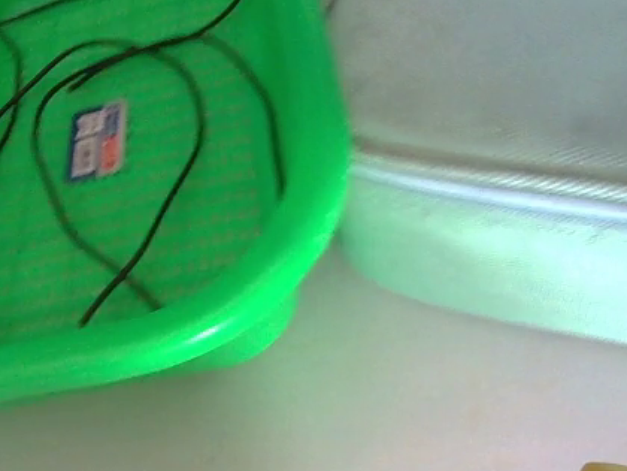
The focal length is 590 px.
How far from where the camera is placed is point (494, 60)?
18.8cm

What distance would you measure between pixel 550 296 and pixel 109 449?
18.0 cm

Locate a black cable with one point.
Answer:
[97, 166]

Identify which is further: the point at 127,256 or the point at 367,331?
the point at 127,256

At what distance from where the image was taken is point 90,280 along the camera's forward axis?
0.912 ft

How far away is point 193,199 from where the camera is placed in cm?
29.0

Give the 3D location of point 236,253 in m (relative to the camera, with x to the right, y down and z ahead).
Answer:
(-0.035, 0.008, 0.267)

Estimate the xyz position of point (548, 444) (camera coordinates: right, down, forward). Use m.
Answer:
(0.082, 0.073, 0.205)

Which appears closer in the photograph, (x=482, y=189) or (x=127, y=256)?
(x=482, y=189)

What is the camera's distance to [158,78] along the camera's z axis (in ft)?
1.137

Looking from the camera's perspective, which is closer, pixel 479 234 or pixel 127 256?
pixel 479 234

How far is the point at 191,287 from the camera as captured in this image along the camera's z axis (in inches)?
10.33

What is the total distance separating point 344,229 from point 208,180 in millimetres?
99

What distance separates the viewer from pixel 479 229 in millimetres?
180

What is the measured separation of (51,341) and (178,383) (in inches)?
3.81

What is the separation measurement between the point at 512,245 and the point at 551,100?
0.043 m

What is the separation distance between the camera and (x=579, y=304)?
0.199 m

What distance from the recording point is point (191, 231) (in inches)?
11.02
